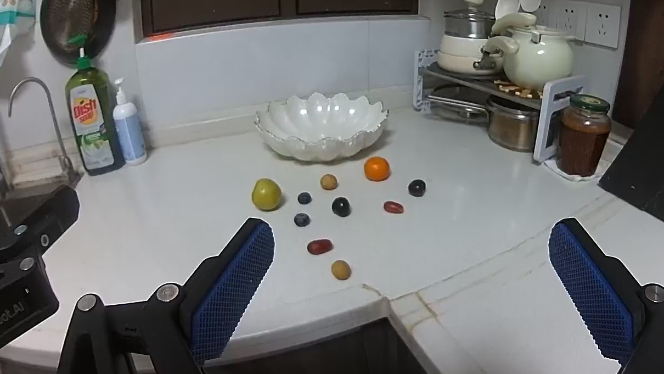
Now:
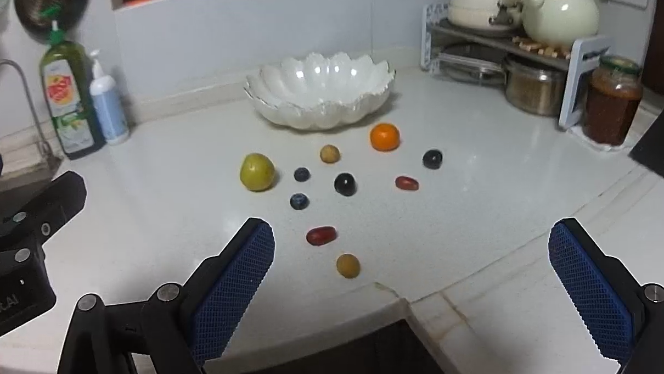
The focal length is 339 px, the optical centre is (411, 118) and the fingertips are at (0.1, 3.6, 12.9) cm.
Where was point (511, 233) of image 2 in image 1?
[483, 248]
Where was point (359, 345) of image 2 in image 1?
[350, 347]
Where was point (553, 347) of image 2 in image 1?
[515, 343]
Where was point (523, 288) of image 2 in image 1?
[486, 291]
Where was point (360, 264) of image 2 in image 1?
[351, 269]
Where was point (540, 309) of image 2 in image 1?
[501, 308]
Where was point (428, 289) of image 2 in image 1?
[406, 290]
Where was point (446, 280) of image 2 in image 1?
[422, 284]
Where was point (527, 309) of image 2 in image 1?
[489, 308]
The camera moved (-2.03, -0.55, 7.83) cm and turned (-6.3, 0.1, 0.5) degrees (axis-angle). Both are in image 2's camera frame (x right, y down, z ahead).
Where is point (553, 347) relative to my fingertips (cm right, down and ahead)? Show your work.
Match in image 1: (515, 343)
Lens distortion: too large to triangulate
Depth by eye ≈ 22.1 cm
Right of the camera ≈ 12.1 cm
Down from the camera ≈ 19.5 cm
Offset = (right, down, depth) - fingertips = (12.1, 19.5, 22.1) - (0.1, 3.6, 12.9) = (12.0, 15.9, 9.2) cm
If I closed now, would that point be between the fingertips? no
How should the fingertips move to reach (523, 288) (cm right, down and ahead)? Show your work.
Match in image 1: (486, 291)
Lens distortion: significant, but it mostly cancels in the depth
Without the rotation = (486, 291) rotated by (6.3, -0.1, -0.5) degrees = (483, 246)
Shift in y = 246 - 288 = -42 px
Pixels from centre = 246 - 118 = 128 px
Depth = (focal length · move down - pixels from centre · move ahead) / shift = (339 · (-0.55) - 128 · 7.83) / (-42) = (-186.45 - 1002.24) / (-42) = -1188.69 / (-42) = 28.3 cm
Right of the camera ≈ 10.7 cm
Down from the camera ≈ 16.2 cm
Offset = (right, down, depth) - fingertips = (10.7, 16.2, 28.3) - (0.1, 3.6, 12.9) = (10.6, 12.6, 15.4) cm
If I closed now, would that point be between the fingertips? no
